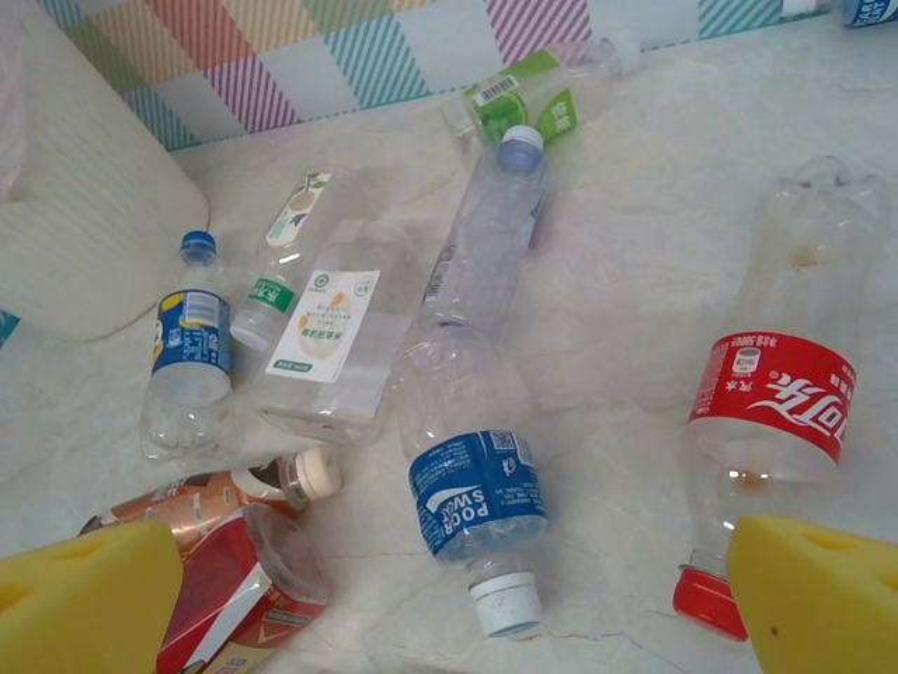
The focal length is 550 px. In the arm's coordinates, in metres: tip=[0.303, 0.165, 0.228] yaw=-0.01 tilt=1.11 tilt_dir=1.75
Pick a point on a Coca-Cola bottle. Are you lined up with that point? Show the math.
Coca-Cola bottle: at (765, 428)
Spot straight below the gripper: (612, 661)
Offset right in the picture ~ 0.084 m
Offset up in the picture ~ 0.076 m
Picture right, in the arm's axes = (cos(yaw), sin(yaw)) = (cos(-0.01), sin(-0.01)) = (1.000, -0.010)
Picture up, in the arm's axes = (-sin(yaw), cos(yaw)) = (0.010, 1.000)
Move = offset right * picture right + offset up * picture up = 0.084 * (1.000, -0.010) + 0.076 * (0.010, 1.000) = (0.085, 0.075) m
Goal = tip + move = (0.303, 0.165) + (0.085, 0.075) = (0.388, 0.240) m
Distance to move = sqrt(0.085**2 + 0.075**2) = 0.113 m
Lined up (within 0.02 m)? 0.113 >= 0.02, so no
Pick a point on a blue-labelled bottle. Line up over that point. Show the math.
Blue-labelled bottle: at (185, 403)
Spot straight below the gripper: (612, 661)
Offset right in the picture ~ -0.261 m
Offset up in the picture ~ 0.163 m
Picture right, in the arm's axes = (cos(yaw), sin(yaw)) = (cos(-0.01), sin(-0.01)) = (1.000, -0.010)
Picture up, in the arm's axes = (-sin(yaw), cos(yaw)) = (0.010, 1.000)
Move = offset right * picture right + offset up * picture up = -0.261 * (1.000, -0.010) + 0.163 * (0.010, 1.000) = (-0.259, 0.166) m
Goal = tip + move = (0.303, 0.165) + (-0.259, 0.166) = (0.044, 0.331) m
Distance to move = sqrt((-0.259)**2 + 0.166**2) = 0.308 m
Lined up before moving (within 0.02 m)? 0.308 >= 0.02, so no
